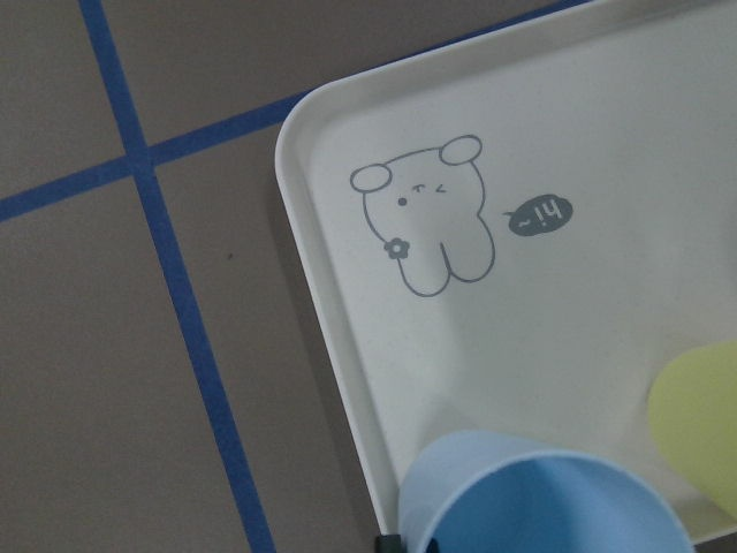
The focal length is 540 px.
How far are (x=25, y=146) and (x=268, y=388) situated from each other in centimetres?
15.7

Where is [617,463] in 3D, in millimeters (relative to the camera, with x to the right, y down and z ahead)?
(103, 76, 221)

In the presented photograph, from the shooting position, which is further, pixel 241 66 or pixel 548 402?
pixel 241 66

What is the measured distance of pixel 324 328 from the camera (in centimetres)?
21.9

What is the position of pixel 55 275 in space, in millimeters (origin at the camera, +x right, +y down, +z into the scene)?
(-139, -2, 237)

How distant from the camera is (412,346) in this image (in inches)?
8.99

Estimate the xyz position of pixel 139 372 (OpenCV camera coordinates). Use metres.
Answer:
(-0.099, 0.040, 0.231)

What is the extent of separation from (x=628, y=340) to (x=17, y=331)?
26.4cm

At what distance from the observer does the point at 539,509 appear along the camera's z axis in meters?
0.223

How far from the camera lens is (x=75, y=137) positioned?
243 mm

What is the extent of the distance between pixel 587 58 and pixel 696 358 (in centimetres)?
13.7

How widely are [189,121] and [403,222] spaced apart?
4.24 inches

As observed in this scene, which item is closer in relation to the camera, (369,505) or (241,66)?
(369,505)

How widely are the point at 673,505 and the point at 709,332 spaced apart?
0.240 ft

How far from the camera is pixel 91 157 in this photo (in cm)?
24.2

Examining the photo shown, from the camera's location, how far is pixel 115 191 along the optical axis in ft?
0.788

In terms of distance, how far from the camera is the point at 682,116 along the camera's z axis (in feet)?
0.774

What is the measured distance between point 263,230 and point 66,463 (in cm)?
13.0

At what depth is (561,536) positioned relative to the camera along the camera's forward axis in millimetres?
218

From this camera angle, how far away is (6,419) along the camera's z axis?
0.231 metres
